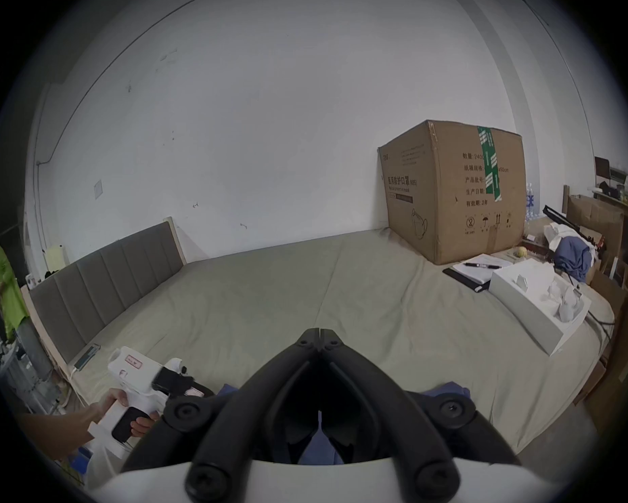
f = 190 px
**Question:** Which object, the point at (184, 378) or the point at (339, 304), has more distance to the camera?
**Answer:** The point at (339, 304) is farther.

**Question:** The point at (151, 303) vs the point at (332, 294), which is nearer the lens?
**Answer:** The point at (332, 294), it seems.

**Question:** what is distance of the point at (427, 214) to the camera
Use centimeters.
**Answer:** Roughly 62.0cm.

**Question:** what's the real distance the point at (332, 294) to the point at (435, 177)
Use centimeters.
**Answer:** Roughly 49.7cm.

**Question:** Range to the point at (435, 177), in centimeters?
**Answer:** About 50.7cm.

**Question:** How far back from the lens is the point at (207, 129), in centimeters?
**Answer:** Roughly 99.2cm.

